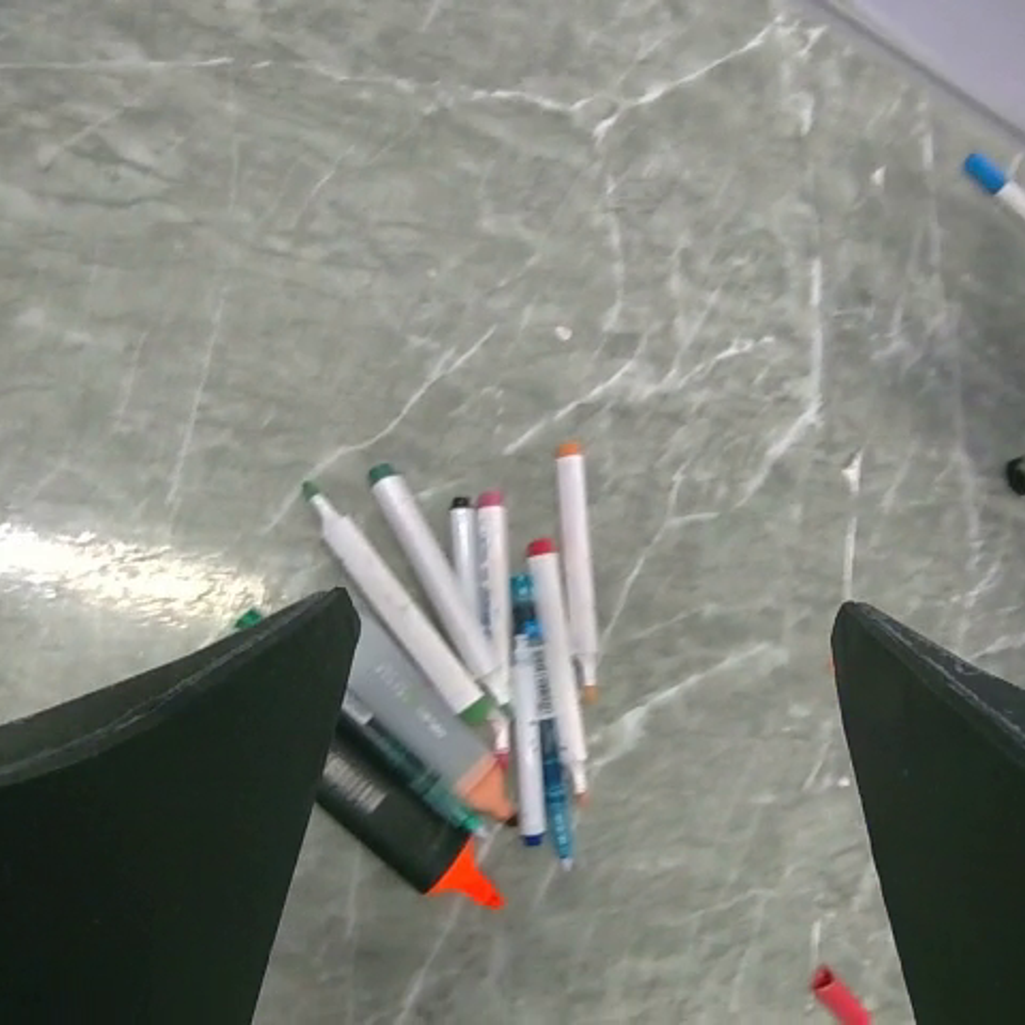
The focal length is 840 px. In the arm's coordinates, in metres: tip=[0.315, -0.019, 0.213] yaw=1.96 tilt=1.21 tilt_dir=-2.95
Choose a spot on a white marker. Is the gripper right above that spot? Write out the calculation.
White marker: at (581, 620)
Spot straight below the gripper: (376, 687)
Gap right in the image ~ 0.081 m
Gap up in the image ~ 0.033 m
Image right, in the arm's axes = (cos(yaw), sin(yaw)) = (cos(1.96), sin(1.96)) = (-0.379, 0.925)
Image up, in the arm's axes = (-sin(yaw), cos(yaw)) = (-0.925, -0.379)
Move = gap right * image right + gap up * image up = 0.081 * (-0.379, 0.925) + 0.033 * (-0.925, -0.379) = (-0.061, 0.062) m
New position = tip + move = (0.315, -0.019) + (-0.061, 0.062) = (0.254, 0.043) m
Length of the move = sqrt((-0.061)**2 + 0.062**2) = 0.087 m
Lined up (within 0.02 m)? 0.087 >= 0.02, so no
